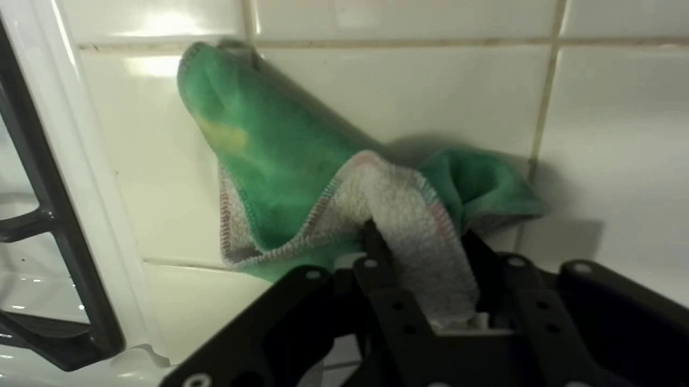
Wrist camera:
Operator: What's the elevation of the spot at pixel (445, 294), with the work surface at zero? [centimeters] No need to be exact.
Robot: Roughly 4 centimetres
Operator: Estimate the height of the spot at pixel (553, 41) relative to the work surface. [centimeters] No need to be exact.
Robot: Roughly 0 centimetres
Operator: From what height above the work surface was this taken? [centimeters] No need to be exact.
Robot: Roughly 16 centimetres
